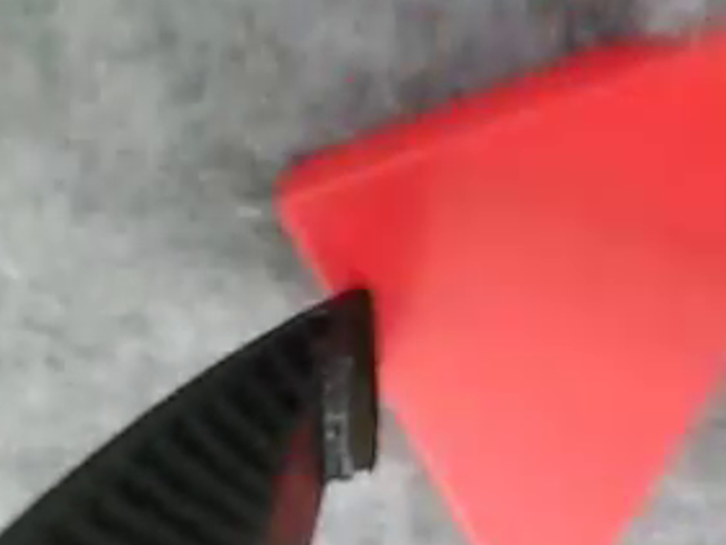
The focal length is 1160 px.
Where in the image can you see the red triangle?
(647, 275)

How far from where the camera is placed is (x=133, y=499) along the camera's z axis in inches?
3.87

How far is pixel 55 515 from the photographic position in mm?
96

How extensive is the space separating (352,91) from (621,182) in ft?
0.095

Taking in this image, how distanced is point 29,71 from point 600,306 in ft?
0.206

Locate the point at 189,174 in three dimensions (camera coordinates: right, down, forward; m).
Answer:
(-0.018, -0.010, 0.125)

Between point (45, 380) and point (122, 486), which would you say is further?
point (45, 380)

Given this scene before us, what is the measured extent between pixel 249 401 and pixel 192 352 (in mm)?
28

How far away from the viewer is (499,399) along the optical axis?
12.5 cm

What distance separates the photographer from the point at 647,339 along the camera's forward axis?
0.120m

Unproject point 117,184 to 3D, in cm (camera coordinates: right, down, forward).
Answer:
(-2.6, -0.9, 12.7)

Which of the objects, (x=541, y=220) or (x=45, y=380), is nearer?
(x=541, y=220)

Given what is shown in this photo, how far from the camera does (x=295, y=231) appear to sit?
0.119 meters

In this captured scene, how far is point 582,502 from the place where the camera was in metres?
0.133

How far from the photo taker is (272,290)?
0.132 meters

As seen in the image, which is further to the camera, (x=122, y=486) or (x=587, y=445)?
(x=587, y=445)

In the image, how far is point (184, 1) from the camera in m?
0.115
